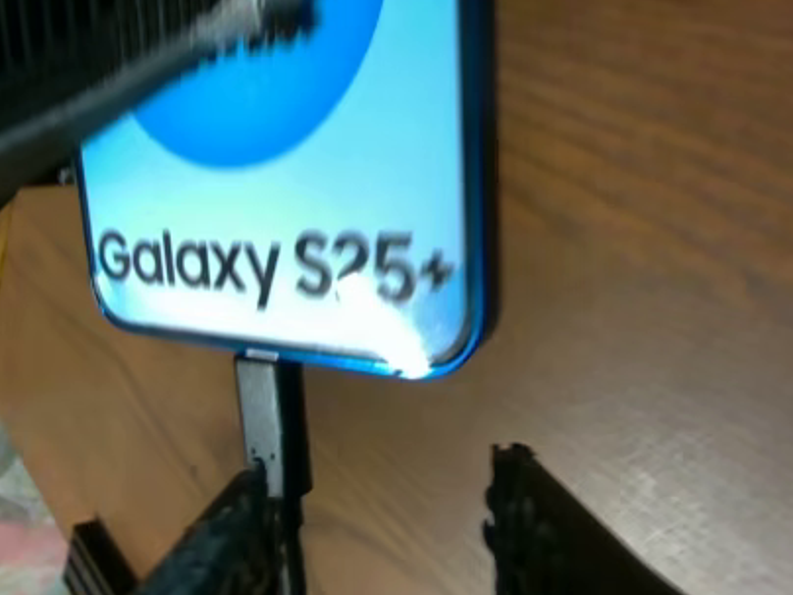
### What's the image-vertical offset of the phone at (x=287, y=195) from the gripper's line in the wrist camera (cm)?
4.6 up

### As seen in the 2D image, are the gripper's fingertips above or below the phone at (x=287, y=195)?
below

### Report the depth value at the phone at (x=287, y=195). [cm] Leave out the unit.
8.4

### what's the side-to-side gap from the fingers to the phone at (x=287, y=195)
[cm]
1.0 to the left

